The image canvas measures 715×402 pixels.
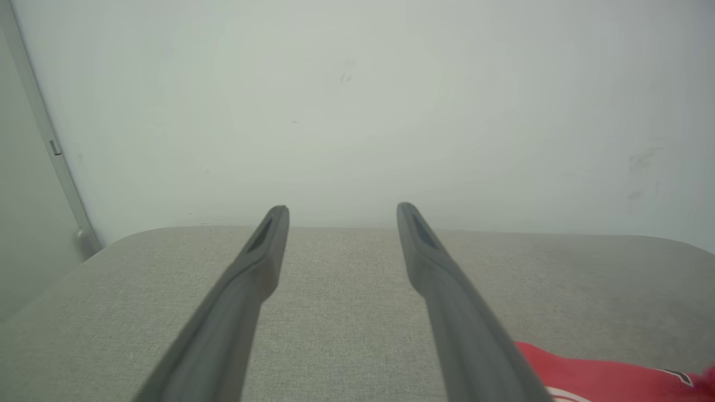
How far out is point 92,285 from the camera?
1.123 ft

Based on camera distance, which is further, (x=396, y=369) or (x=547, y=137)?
(x=547, y=137)

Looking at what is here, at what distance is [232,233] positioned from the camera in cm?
47.7

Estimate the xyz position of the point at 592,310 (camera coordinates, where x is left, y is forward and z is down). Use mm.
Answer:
(-280, 313, 142)

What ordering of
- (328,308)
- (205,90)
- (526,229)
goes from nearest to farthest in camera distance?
1. (328,308)
2. (205,90)
3. (526,229)

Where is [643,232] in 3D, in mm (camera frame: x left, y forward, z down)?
(-774, 703, 110)

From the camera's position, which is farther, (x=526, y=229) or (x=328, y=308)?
(x=526, y=229)

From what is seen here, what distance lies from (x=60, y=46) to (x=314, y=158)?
57.7 cm

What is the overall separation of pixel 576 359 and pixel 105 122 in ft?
2.959

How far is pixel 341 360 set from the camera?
25.4 centimetres

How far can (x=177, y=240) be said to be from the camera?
45.0 centimetres

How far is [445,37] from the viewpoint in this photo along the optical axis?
532 mm

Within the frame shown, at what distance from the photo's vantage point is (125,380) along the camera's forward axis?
0.229 meters

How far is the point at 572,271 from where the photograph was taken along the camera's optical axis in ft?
1.261

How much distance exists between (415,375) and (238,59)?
0.600 m

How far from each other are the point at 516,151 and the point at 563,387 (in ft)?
1.662

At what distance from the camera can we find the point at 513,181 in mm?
648

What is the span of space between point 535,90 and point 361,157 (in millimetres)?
397

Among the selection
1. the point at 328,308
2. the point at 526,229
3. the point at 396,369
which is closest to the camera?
the point at 396,369

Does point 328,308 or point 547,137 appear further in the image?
point 547,137

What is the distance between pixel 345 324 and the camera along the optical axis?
291 millimetres

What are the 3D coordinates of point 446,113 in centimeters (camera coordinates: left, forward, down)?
(-19.1, 58.5, -16.9)

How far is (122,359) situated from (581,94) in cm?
86.5
